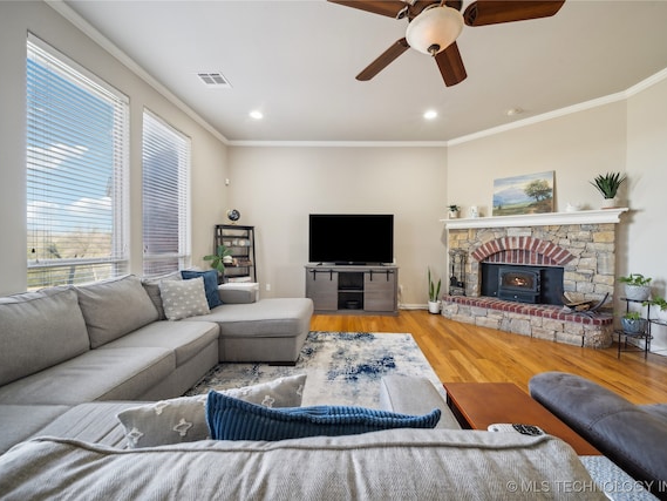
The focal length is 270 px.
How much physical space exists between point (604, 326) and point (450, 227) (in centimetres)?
223

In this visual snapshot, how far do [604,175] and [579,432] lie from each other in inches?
142

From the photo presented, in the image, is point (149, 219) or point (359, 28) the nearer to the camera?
point (359, 28)

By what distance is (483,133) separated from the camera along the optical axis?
4082 millimetres

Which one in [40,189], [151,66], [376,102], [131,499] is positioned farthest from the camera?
[376,102]

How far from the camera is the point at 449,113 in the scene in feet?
11.5

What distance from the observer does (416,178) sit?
4591mm

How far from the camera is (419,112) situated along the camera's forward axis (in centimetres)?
349

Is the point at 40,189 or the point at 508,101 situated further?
the point at 508,101

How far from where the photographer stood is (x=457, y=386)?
131 cm

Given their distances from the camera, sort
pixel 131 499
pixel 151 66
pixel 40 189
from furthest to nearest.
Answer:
pixel 151 66 > pixel 40 189 > pixel 131 499

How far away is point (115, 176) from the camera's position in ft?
8.61

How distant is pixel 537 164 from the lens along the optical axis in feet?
11.9

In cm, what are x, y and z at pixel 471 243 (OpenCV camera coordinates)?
(219, -11, 420)

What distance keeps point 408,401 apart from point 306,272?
11.4 feet

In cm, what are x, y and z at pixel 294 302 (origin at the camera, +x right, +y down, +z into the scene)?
(-41, 57, 304)

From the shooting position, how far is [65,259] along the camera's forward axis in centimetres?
220

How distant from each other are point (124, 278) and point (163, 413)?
2201 millimetres

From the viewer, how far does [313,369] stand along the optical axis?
8.14 feet

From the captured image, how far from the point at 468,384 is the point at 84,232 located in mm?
2999

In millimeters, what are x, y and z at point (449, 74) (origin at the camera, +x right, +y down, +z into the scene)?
(878, -1317, 2013)

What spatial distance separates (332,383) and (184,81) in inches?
132

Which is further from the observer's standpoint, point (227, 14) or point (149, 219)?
point (149, 219)
